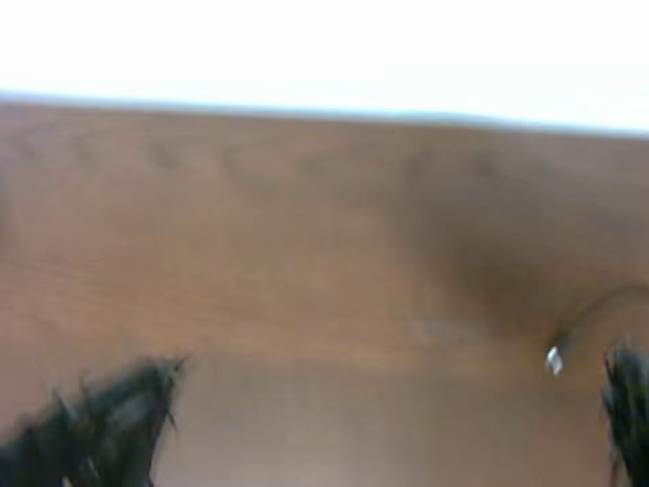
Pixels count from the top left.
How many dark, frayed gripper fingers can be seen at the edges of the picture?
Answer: Two fingers
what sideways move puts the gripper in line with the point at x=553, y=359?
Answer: Right: 18.1 centimetres.
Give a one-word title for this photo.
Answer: Woodgrain
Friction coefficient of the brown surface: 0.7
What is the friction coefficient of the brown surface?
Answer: It is 0.7
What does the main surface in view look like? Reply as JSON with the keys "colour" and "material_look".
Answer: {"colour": "brown", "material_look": "wood"}
